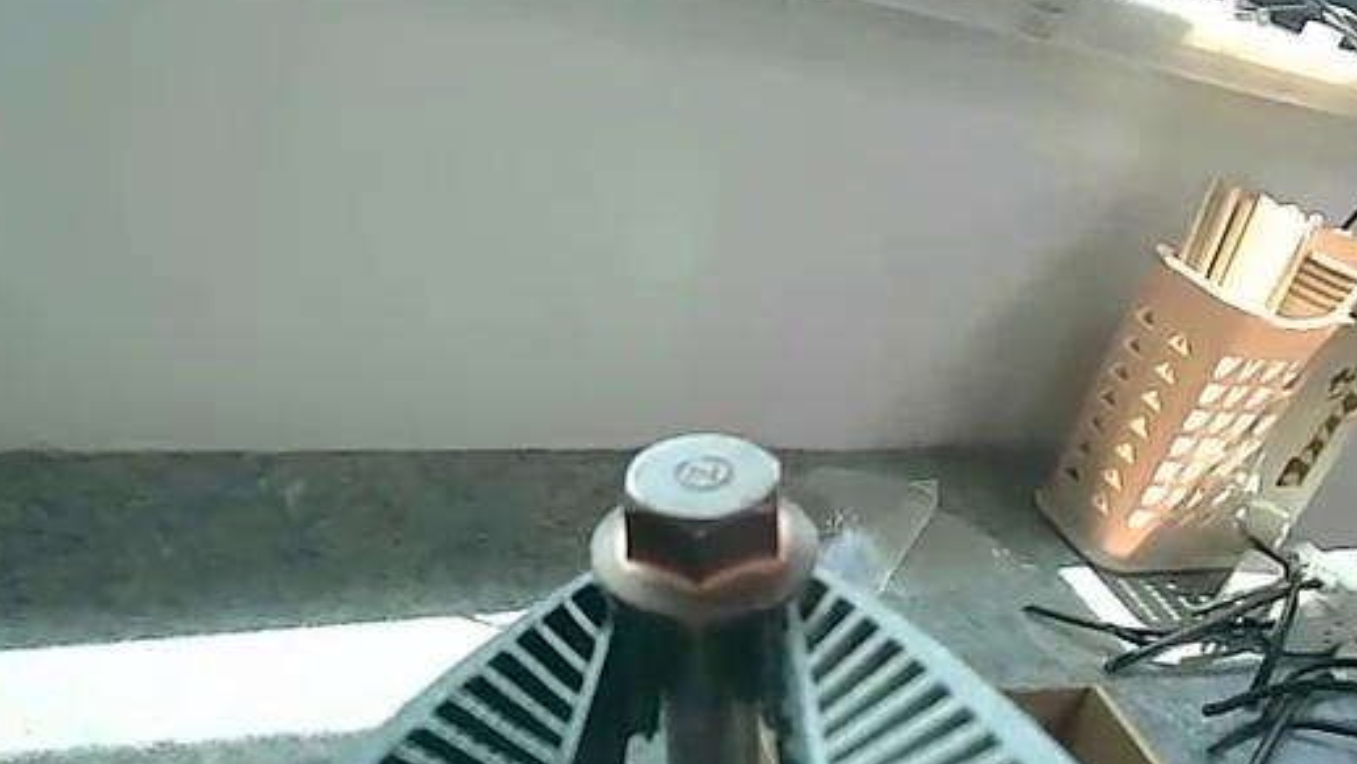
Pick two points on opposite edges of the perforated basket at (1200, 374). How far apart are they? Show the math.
Physical span ≈ 15.1 cm
Opposite edges: (1118, 568), (1238, 308)
Span in the image = √((1238 − 1118)² + (568 − 308)²) = 286 px
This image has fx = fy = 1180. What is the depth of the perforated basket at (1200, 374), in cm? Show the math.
Distance from the camera = focal length × physical span / span in the image = 1180 × 15.1 / 286 = 62.3 cm
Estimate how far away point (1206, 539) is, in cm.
64.4
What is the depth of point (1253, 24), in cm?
59.9
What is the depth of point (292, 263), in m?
0.468
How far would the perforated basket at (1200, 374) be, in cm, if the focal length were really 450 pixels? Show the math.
Distance from the camera = focal length × physical span / span in the image = 450 × 15.1 / 286 = 23.8 cm
